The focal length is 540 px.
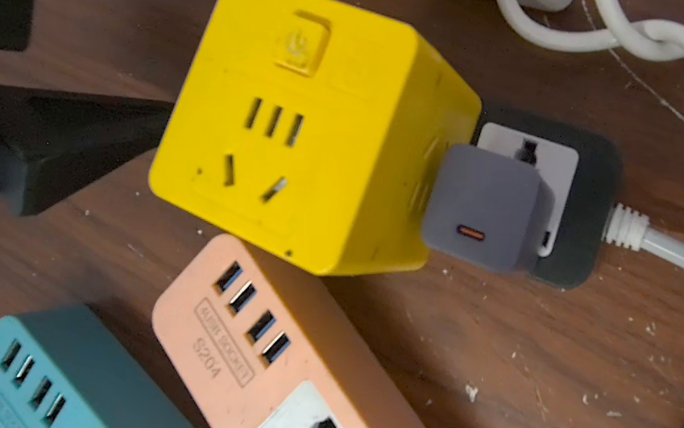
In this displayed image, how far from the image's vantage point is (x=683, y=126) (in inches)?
6.78

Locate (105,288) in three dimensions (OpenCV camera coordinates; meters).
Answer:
(-0.102, 0.029, 0.283)

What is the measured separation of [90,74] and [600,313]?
26.0 cm

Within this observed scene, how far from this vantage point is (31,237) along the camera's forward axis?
307 millimetres

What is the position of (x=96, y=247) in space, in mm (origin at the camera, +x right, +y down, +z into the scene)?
(-108, 13, 288)

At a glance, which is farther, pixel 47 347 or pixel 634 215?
pixel 47 347

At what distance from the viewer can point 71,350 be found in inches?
10.32

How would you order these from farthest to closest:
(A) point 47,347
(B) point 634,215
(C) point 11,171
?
(A) point 47,347, (C) point 11,171, (B) point 634,215

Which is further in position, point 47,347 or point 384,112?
point 47,347

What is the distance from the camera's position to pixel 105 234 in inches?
11.26

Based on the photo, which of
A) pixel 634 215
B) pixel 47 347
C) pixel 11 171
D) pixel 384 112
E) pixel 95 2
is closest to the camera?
pixel 384 112

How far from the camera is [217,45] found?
0.529 ft

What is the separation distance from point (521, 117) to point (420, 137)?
1.83 inches

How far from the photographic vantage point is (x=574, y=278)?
16.3 cm

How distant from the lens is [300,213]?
145mm

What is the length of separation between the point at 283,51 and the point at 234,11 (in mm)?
21

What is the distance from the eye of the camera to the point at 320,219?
0.142 m

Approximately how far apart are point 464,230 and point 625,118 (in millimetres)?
83

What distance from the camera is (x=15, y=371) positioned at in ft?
0.857

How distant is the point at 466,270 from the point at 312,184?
0.088 metres

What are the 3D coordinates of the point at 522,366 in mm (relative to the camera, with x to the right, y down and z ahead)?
(68, 52, 196)

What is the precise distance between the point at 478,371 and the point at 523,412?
0.068ft

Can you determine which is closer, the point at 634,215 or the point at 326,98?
the point at 326,98
